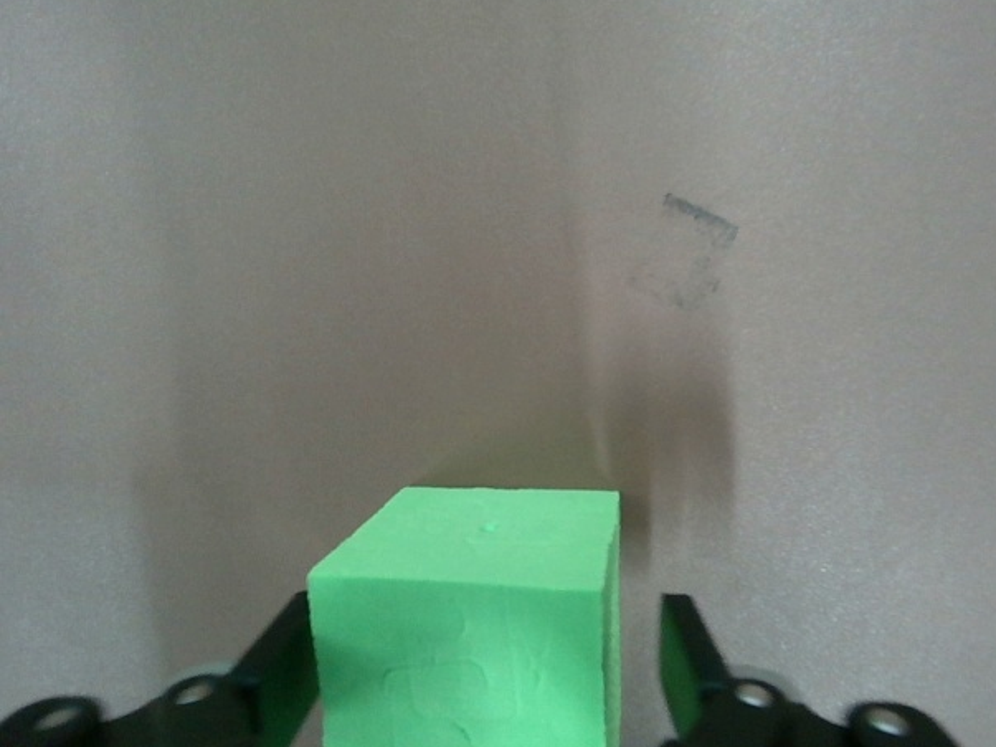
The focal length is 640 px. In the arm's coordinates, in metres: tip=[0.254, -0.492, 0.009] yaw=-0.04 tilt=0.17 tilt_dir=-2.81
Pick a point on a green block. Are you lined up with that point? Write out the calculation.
Green block: at (469, 651)
Where the gripper would land: (493, 637)
Offset right in the picture: about 0.006 m, after correcting for the viewing angle (in raw pixels, the point is left of the landing spot)
Offset up in the picture: about 0.021 m, after correcting for the viewing angle (in raw pixels, the point is below the landing spot)
Picture right, in the arm's axes = (cos(yaw), sin(yaw)) = (cos(-0.04), sin(-0.04)) = (0.999, -0.040)
Picture up, in the arm's axes = (-sin(yaw), cos(yaw)) = (0.040, 0.999)
Move = offset right * picture right + offset up * picture up = 0.006 * (0.999, -0.040) + 0.021 * (0.040, 0.999) = (0.007, 0.021) m
Target = tip + move = (0.254, -0.492) + (0.007, 0.021) = (0.261, -0.471) m
Length of the move = sqrt(0.007^2 + 0.021^2) = 0.022 m
Lined up (within 0.02 m)? 0.022 >= 0.02, so no
